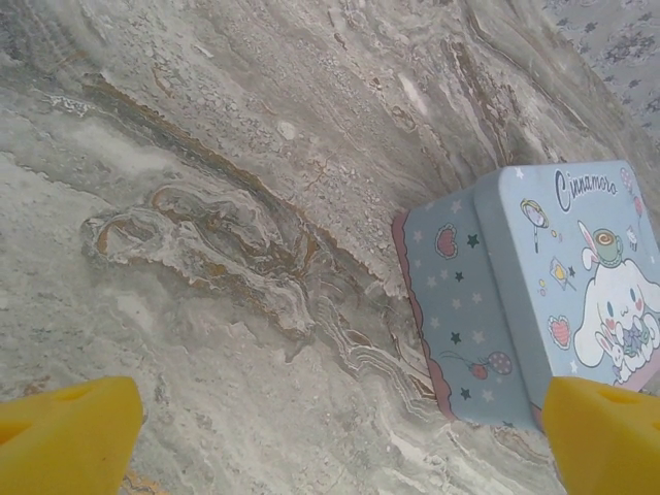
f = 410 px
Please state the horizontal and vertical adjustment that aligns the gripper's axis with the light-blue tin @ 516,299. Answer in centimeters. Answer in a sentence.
Move the gripper 7.8 cm to the right and 2.6 cm down.

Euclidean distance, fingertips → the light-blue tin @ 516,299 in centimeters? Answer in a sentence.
It measures 11.8 cm.

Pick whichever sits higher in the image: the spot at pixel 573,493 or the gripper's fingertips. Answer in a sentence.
The gripper's fingertips are higher in the image.

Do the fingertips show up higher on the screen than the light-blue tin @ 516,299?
No.

